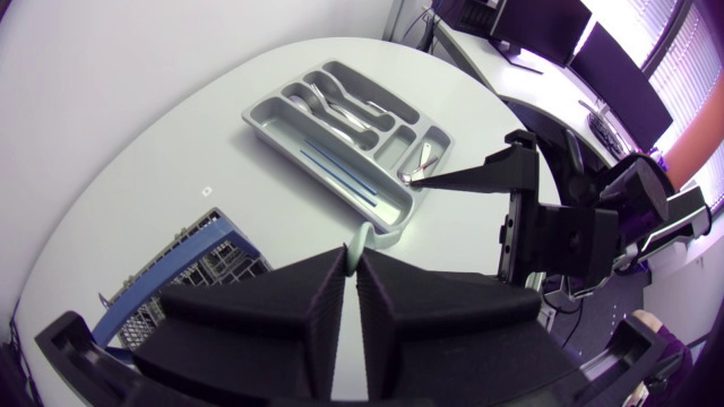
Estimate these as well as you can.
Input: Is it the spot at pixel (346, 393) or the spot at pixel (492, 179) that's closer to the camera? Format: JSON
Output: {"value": "spot at pixel (492, 179)"}
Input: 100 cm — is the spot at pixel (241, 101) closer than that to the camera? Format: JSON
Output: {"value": true}
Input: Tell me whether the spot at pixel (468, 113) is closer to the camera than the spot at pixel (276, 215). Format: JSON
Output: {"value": false}
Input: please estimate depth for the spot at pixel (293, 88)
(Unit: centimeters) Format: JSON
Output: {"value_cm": 51.0}
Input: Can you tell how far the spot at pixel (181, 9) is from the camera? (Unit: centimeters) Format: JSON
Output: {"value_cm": 35.2}
